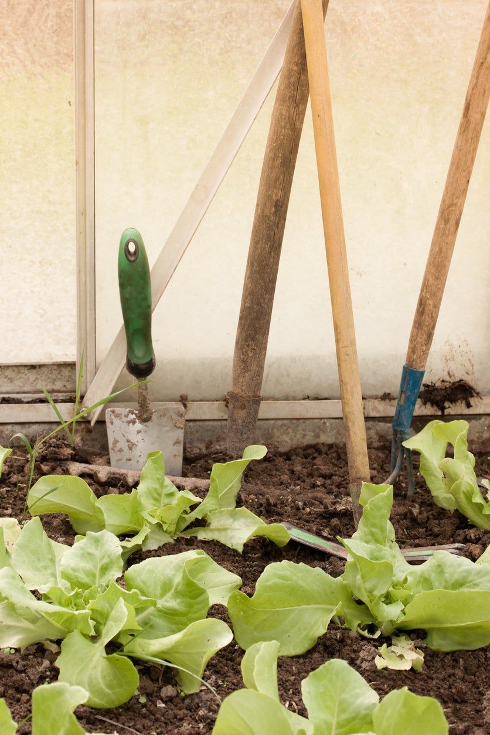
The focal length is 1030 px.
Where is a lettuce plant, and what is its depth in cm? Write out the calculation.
Position in the image: (159, 507)
Endpoints: (27, 503), (285, 529)
Size in the image = sqrt((285 - 27)^2 + (529 - 503)^2) = 259 px
Real size: about 20.9 cm
Depth = focal length * real size / size in the image = 1030 * 20.9 / 259 = 83.1 cm
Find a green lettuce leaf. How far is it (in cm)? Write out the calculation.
Position in the image: (376, 558)
Endpoints: (370, 485), (386, 631)
Size in the image = sqrt((386 - 370)^2 + (631 - 485)^2) = 147 px
Real size: about 10.5 cm
Depth = focal length * real size / size in the image = 1030 * 10.5 / 147 = 73.6 cm
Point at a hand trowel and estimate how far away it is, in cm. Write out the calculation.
Position in the image: (141, 366)
Endpoints: (130, 227), (141, 468)
Size in the image = sqrt((141 - 130)^2 + (468 - 227)^2) = 241 px
Real size: about 22.9 cm
Depth = focal length * real size / size in the image = 1030 * 22.9 / 241 = 97.9 cm
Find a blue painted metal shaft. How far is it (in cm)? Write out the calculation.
Position in the image: (407, 401)
Endpoints: (399, 438), (413, 368)
Size in the image = sqrt((413 - 399)^2 + (438 - 368)^2) = 71 px
Real size: about 6.7 cm
Depth = focal length * real size / size in the image = 1030 * 6.7 / 71 = 97.2 cm
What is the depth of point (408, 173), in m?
1.055
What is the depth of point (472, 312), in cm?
109.1
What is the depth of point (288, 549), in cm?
83.9
